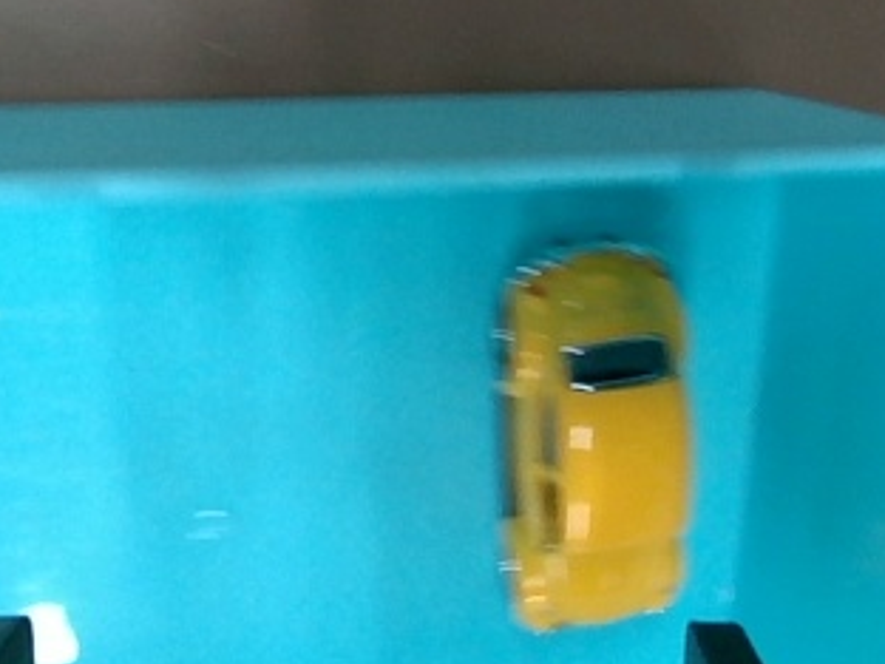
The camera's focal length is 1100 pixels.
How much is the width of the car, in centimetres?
4.5 centimeters
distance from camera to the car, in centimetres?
25.9 centimeters
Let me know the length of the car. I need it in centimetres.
9.7 centimeters
